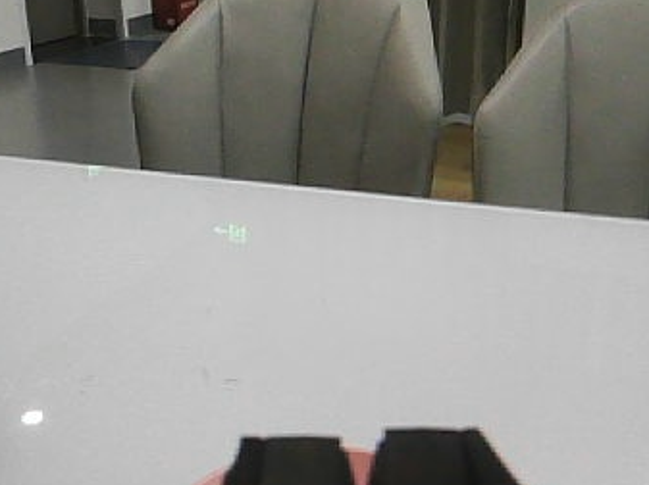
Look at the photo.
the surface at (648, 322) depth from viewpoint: 69.1 centimeters.
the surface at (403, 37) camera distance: 135.2 centimeters.
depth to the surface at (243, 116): 147.1 centimeters.
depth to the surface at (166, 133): 143.3 centimeters.
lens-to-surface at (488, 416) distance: 57.3 centimeters.
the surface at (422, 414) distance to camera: 57.6 centimeters.
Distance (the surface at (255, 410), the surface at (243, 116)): 94.4 centimeters.
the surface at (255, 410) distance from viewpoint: 57.9 centimeters.
